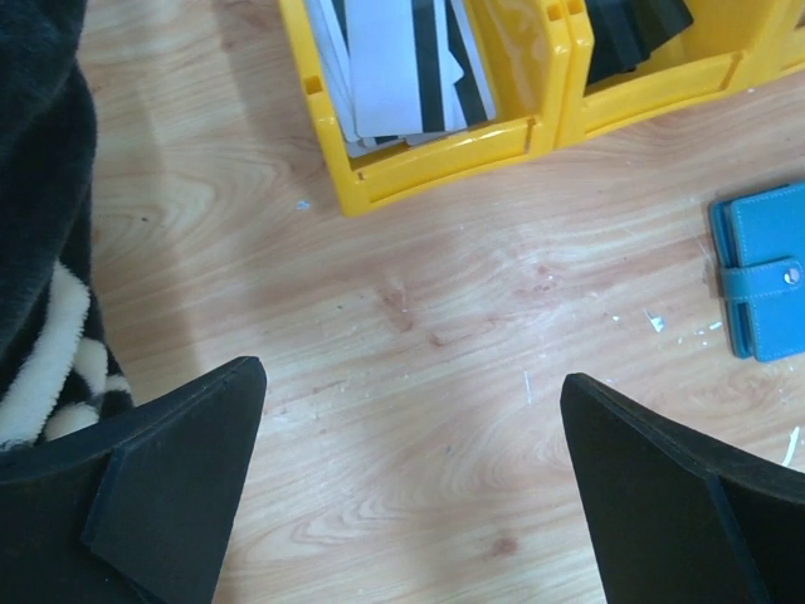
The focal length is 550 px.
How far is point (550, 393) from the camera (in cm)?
34.0
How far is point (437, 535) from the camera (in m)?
0.34
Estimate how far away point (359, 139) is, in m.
0.30
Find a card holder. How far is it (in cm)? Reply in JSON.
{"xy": [777, 242], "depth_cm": 33.1}
